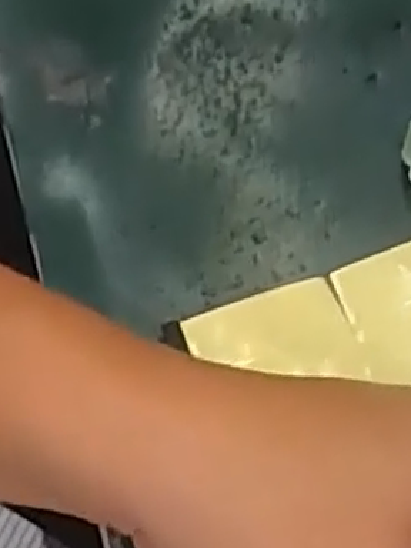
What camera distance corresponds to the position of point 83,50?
34.6 centimetres

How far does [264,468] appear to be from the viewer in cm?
21.4

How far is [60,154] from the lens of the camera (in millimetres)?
335

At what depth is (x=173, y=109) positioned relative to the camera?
1.109ft

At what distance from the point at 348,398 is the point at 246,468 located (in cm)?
3.5

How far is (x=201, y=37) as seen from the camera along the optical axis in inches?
13.61

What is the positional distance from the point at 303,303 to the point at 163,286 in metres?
0.044

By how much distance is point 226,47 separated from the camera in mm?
345

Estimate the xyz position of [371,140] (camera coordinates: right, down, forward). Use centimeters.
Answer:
(5.6, -4.4, 33.1)

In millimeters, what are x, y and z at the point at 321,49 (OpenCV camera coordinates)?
(41, -78, 347)

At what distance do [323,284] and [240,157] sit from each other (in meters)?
0.052

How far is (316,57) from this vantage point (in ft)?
1.135

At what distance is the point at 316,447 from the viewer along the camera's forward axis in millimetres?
216

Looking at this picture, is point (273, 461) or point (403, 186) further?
point (403, 186)

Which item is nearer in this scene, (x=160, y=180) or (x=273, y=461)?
(x=273, y=461)

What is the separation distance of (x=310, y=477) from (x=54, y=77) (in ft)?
0.605

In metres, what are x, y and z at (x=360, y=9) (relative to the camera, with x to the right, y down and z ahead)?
(0.055, -0.094, 0.355)

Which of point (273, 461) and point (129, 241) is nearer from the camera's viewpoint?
point (273, 461)

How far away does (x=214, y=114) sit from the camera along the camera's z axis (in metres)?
0.339

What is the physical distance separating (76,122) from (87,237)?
0.043 meters

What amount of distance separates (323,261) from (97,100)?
0.093m
